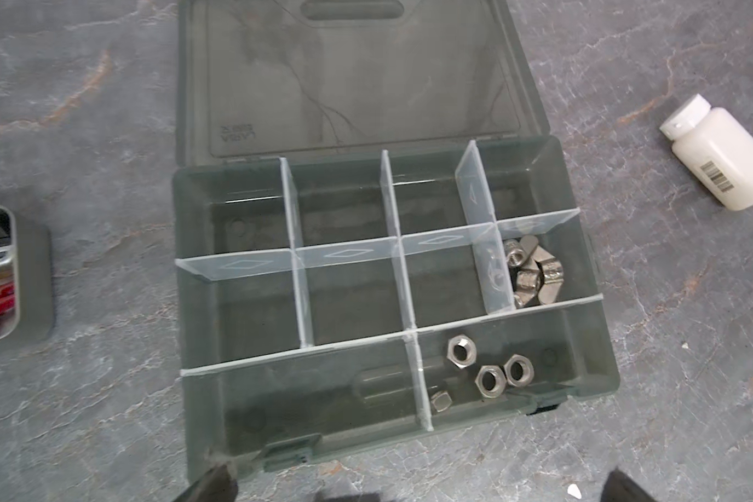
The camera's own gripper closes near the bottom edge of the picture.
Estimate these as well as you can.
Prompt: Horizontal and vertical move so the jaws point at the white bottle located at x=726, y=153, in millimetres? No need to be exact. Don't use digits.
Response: two hundred eighty-seven millimetres to the right and thirty-two millimetres up

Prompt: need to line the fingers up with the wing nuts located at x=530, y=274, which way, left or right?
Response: right

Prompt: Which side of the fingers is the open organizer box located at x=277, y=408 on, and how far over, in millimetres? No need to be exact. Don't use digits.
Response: one hundred two millimetres to the left

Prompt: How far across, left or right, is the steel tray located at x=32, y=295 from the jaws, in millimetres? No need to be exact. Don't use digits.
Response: two hundred fifty-nine millimetres to the left

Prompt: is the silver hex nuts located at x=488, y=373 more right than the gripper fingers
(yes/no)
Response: yes

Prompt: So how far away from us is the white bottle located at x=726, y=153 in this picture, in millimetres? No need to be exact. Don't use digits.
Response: three hundred thirty-seven millimetres

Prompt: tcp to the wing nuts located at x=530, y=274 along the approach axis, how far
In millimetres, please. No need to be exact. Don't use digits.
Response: two hundred twelve millimetres

